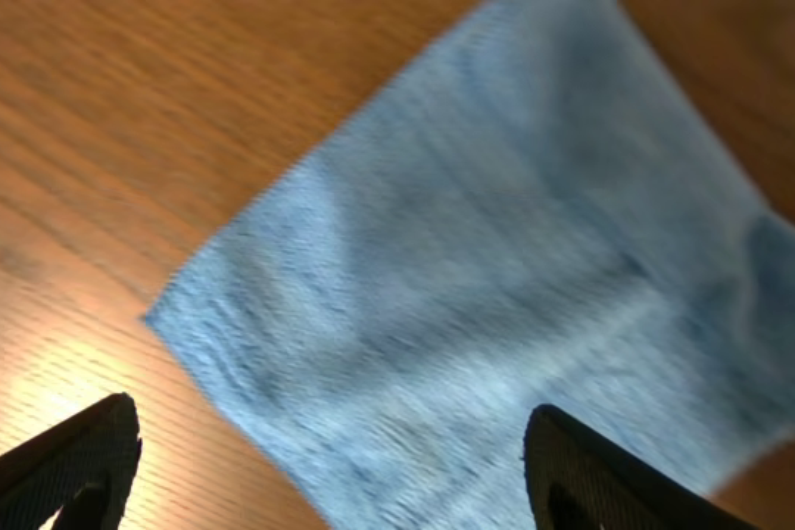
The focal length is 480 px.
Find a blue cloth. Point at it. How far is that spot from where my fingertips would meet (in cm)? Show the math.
Where the fingertips would meet: pixel (328, 438), depth ~ 9.5 cm
Blue cloth: pixel (482, 265), depth ~ 21.2 cm
Forward = object depth - fingertip depth = 21.2 - 9.5 = 11.7 cm
Right of the fingertips ~ 6.8 cm
Down from the fingertips ~ -3.4 cm
Distance = sqrt(forward**2 + right**2 + down**2) = sqrt(11.7**2 + 6.8**2 + (-3.4)**2) = 14.0 cm
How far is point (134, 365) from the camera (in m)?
0.20
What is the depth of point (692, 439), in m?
0.22
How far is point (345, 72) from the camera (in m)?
0.20
